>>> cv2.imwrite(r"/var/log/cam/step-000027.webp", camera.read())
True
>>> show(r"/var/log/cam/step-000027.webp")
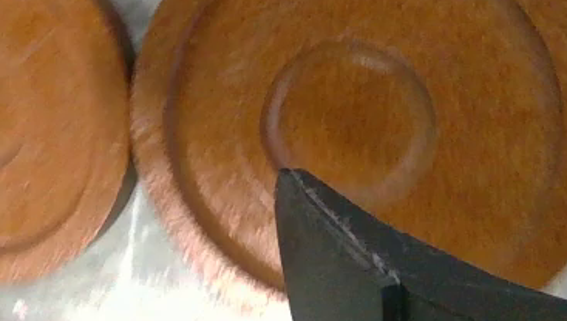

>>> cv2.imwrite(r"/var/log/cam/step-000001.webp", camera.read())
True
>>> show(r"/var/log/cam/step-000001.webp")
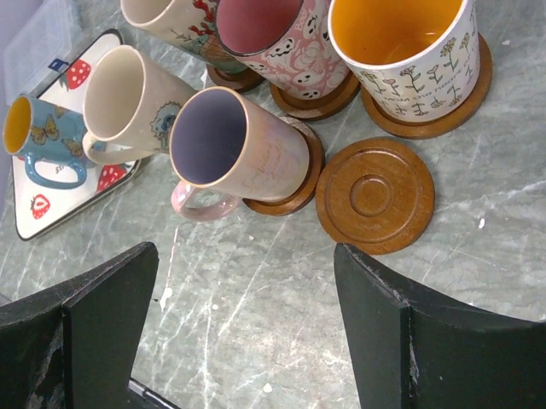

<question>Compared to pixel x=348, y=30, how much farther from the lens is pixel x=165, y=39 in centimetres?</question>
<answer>8.5 centimeters</answer>
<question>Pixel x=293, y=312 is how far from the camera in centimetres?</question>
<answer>38.5 centimeters</answer>
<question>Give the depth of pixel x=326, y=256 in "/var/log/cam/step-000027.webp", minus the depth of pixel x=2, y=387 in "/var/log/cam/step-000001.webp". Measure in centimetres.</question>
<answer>5.2 centimeters</answer>
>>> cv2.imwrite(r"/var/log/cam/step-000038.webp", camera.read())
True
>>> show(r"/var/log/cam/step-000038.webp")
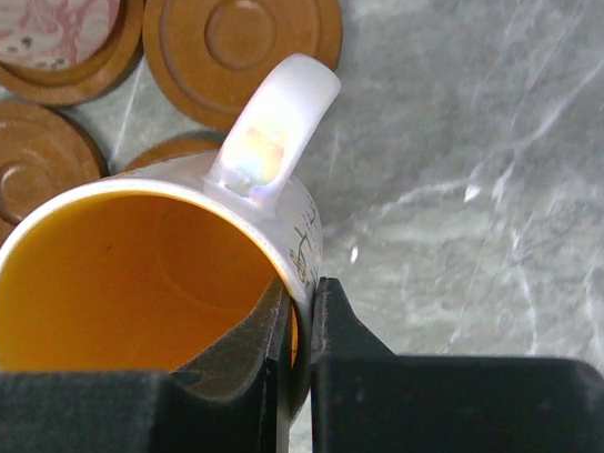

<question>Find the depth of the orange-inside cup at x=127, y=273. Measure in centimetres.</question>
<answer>18.0 centimeters</answer>
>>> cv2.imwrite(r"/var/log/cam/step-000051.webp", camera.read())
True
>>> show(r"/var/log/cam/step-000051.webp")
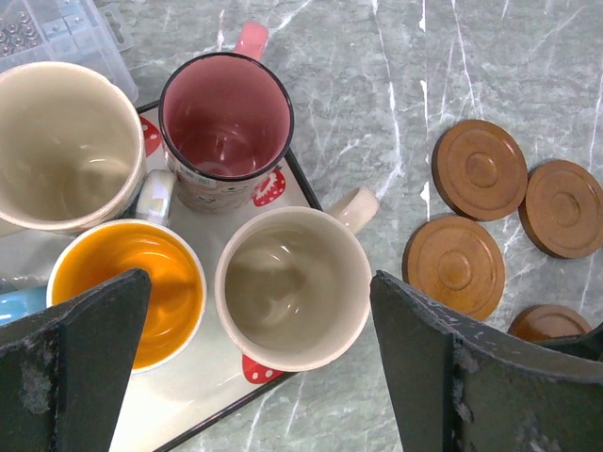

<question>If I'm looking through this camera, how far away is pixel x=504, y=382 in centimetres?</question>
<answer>6.5 centimeters</answer>
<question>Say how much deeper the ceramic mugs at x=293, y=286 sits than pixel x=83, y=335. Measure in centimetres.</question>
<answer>25.8 centimeters</answer>
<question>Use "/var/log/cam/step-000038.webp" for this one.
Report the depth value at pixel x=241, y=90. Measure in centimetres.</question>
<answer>26.7 centimeters</answer>
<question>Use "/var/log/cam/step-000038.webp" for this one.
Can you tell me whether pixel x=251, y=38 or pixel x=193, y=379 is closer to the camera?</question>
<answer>Pixel x=193, y=379</answer>
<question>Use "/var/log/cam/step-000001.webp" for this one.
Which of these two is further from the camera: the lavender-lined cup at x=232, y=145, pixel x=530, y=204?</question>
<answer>The lavender-lined cup at x=232, y=145</answer>
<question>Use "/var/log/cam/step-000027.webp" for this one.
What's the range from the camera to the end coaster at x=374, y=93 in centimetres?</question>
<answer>16.2 centimeters</answer>
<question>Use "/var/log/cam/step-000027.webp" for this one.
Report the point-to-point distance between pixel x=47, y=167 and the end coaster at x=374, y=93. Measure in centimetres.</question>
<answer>9.3 centimeters</answer>
